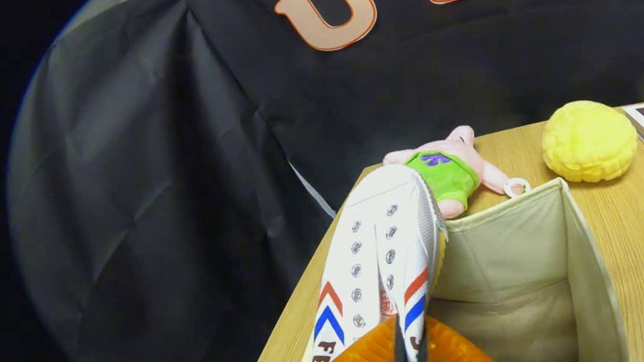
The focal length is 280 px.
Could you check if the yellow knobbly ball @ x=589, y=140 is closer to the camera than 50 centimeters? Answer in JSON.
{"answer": true}
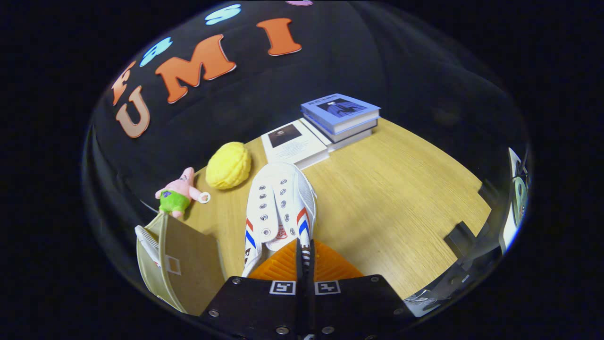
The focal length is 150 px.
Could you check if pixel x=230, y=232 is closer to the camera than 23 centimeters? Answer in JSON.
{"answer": false}
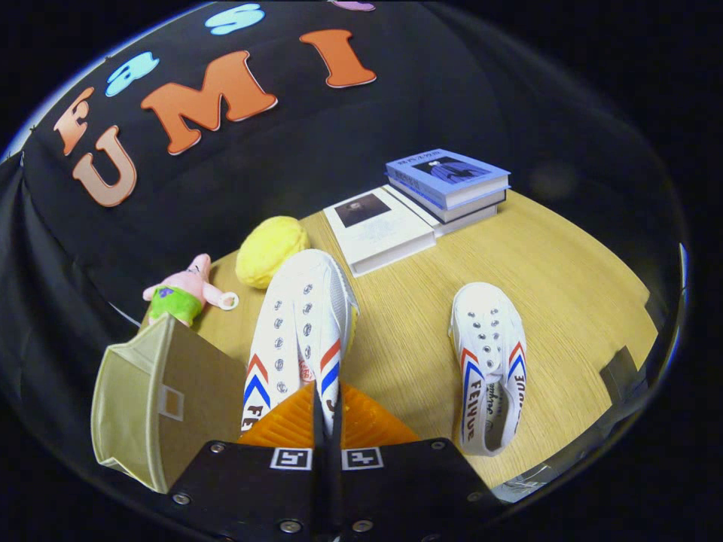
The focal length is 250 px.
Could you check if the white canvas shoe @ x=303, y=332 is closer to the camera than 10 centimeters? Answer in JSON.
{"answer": false}
